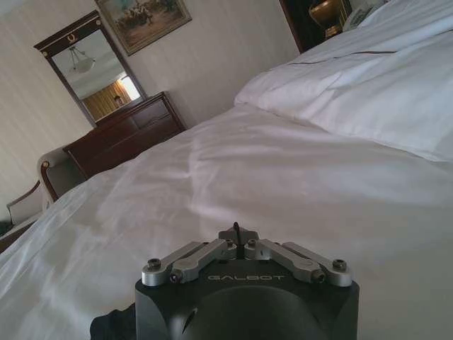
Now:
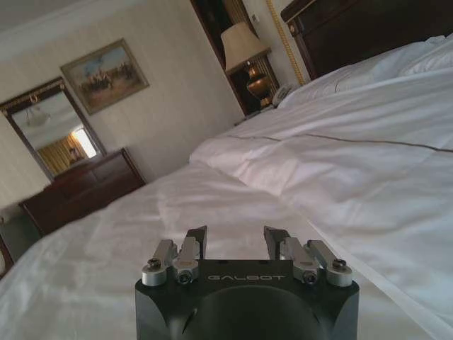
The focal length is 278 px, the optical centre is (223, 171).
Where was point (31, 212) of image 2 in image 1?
[75, 157]
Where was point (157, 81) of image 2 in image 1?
[200, 14]
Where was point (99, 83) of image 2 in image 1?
[137, 17]
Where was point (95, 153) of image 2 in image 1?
[135, 98]
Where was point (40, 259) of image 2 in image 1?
[57, 214]
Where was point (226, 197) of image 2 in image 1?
[293, 151]
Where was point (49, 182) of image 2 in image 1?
[91, 128]
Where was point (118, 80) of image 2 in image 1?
[157, 13]
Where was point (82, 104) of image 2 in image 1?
[120, 43]
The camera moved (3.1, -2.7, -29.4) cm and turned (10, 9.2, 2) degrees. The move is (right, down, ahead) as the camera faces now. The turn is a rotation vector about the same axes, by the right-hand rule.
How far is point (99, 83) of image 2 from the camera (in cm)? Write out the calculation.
Same point in image 1: (137, 17)
Lens distortion: small
Corrected for the turn = (137, 17) rotated by (-10, -9.2, -2) degrees = (89, 72)
Parallax in y = 72 − 83 = -11 px
Pixels from centre = 72 − 171 = -99 px
Depth = (focal length × move down − pixels from centre × move ahead) / parallax = (278 × (-2.7) − (-99) × (-29.4)) / (-11) = (-750.6 − 2910.6) / (-11) = -3661.2 / (-11) = 332.8 cm
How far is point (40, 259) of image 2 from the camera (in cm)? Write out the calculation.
Same point in image 1: (57, 214)
Lens distortion: small
Corrected for the turn = (57, 214) rotated by (-10, -9.2, -2) degrees = (-19, 282)
Parallax in x = -19 − 40 = -59 px
Pixels from centre = -19 − 223 = -242 px
Depth = (focal length × move right − pixels from centre × move ahead) / parallax = (278 × 3.1 − (-242) × (-29.4)) / (-59) = (861.8 − 7114.8) / (-59) = -6253 / (-59) = 106.0 cm
